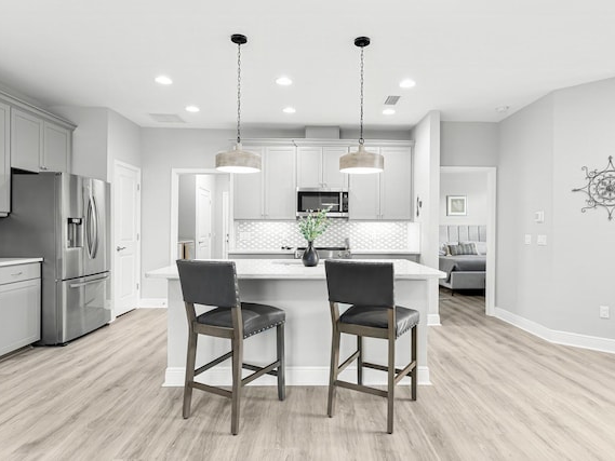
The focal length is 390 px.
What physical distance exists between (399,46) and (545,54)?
1.28 metres

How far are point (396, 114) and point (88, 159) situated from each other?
391cm

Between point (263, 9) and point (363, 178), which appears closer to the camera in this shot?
point (263, 9)

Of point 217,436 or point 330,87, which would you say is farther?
point 330,87

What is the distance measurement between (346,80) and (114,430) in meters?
3.48

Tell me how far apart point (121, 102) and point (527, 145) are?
4.87 m

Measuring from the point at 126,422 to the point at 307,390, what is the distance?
119cm

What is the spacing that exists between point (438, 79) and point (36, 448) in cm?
424

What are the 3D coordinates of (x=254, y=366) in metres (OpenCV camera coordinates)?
(-0.37, 0.96, 2.78)

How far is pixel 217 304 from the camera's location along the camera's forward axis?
2.37m

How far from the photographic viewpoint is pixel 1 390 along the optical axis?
9.70 feet

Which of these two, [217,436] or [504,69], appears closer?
[217,436]

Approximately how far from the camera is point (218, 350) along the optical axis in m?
2.95

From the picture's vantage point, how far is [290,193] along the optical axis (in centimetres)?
561

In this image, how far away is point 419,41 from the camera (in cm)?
311

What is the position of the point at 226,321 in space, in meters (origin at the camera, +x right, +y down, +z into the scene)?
(-0.49, 0.56, 2.43)

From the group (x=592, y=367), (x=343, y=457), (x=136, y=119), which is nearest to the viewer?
(x=343, y=457)

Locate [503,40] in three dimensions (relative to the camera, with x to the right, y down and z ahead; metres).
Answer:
(1.55, -1.51, 3.06)

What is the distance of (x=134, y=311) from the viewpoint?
5.61 metres

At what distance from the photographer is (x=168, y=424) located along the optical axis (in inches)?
95.4

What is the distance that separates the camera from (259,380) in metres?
2.99

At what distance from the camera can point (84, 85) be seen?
13.9 ft

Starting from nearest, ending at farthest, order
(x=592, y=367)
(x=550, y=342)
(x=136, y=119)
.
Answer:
(x=592, y=367), (x=550, y=342), (x=136, y=119)
